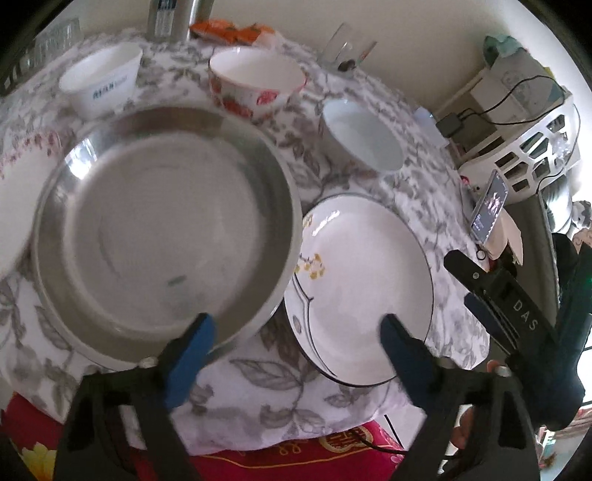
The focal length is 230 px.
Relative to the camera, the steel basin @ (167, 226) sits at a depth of seven inches.
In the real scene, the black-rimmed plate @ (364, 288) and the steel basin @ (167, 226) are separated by eight inches, point to point.
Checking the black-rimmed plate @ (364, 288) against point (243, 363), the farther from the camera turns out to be the black-rimmed plate @ (364, 288).
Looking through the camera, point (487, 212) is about fourteen inches away.
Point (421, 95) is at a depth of twenty inches.
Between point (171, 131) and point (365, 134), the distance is nine inches.
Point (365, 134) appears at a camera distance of ten inches.
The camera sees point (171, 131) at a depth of seven inches.
